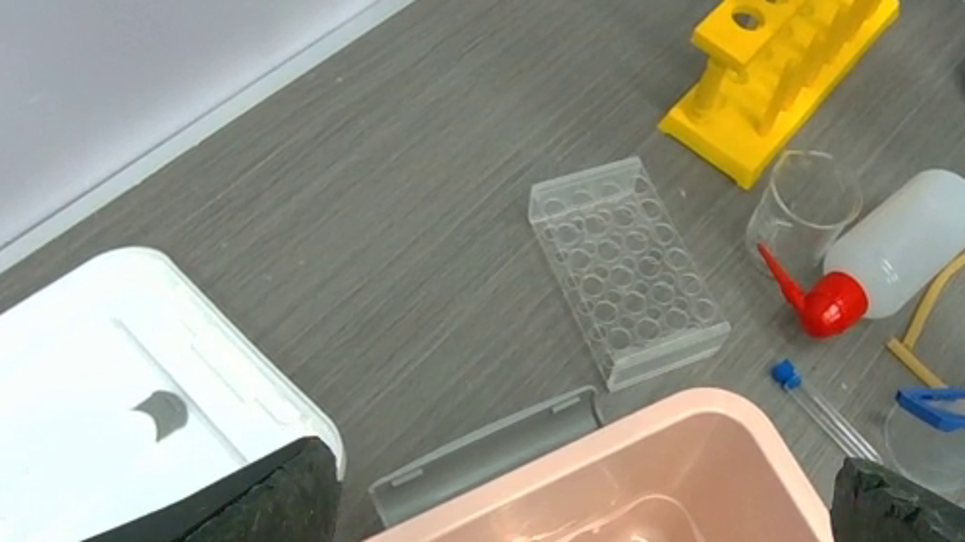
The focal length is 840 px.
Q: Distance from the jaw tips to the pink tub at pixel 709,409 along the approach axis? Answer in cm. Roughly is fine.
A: 13 centimeters
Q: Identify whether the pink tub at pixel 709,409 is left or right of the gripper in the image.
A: Right
